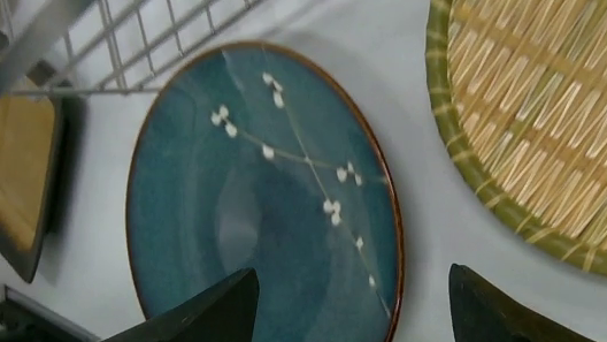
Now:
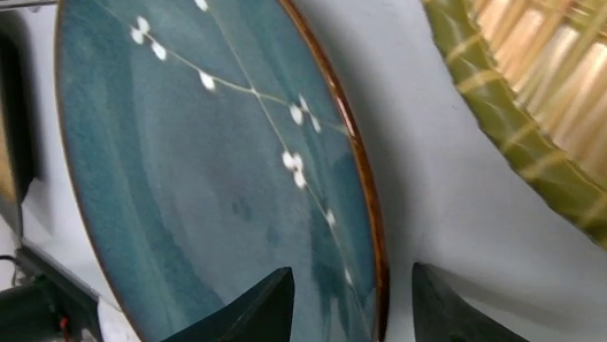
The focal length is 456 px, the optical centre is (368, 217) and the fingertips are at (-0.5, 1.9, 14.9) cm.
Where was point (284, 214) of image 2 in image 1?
[318, 246]
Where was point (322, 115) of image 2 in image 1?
[365, 173]
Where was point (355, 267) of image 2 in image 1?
[379, 278]
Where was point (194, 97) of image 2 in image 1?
[254, 162]
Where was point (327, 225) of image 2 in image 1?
[355, 248]
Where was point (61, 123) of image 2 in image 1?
[130, 177]
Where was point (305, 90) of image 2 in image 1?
[354, 158]
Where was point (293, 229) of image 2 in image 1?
[325, 256]
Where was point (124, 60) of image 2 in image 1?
[199, 134]
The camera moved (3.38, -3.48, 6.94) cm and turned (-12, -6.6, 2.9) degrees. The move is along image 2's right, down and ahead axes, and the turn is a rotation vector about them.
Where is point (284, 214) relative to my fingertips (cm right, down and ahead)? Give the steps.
Same point in image 1: (318, 246)
Lens distortion: small
With the camera's turn undone = (318, 246) rotated by (12, 6.6, -2.9) degrees = (370, 151)
Shift in x = 370 - 284 = 86 px
Pixels from centre = 370 - 368 = 2 px
Depth = (focal length × move right - pixels from centre × move ahead) / shift = (456 × 3.38 - 2 × 6.94) / 86 = (1541.28 - 13.88) / 86 = 1527.4 / 86 = 17.8 cm
Right of the camera = (x - centre x) × depth / focal length = (284 - 368) × 17.8 / 456 = -3.3 cm
Down from the camera = (y - centre y) × depth / focal length = (214 - 217) × 17.8 / 456 = -0.1 cm
From the fingertips = (right, down, depth) - fingertips = (-3.3, -0.1, 17.8) - (-0.5, 1.9, 14.9) = (-2.8, -2.0, 2.9) cm
Is that point where the fingertips would close? no
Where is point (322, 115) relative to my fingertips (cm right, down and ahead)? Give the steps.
Same point in image 1: (365, 173)
Lens distortion: small
With the camera's turn undone = (365, 173) rotated by (12, 6.6, -2.9) degrees = (414, 71)
Shift in x = 414 - 322 = 92 px
Pixels from centre = 414 - 368 = 46 px
Depth = (focal length × move right - pixels from centre × move ahead) / shift = (456 × 3.38 - 46 × 6.94) / 92 = (1541.28 - 319.24) / 92 = 1222.04 / 92 = 13.3 cm
Right of the camera = (x - centre x) × depth / focal length = (322 - 368) × 13.3 / 456 = -1.3 cm
Down from the camera = (y - centre y) × depth / focal length = (115 - 217) × 13.3 / 456 = -3.0 cm
From the fingertips = (right, down, depth) - fingertips = (-1.3, -3.0, 13.3) - (-0.5, 1.9, 14.9) = (-0.8, -4.9, -1.6) cm
Is that point where the fingertips would close? no
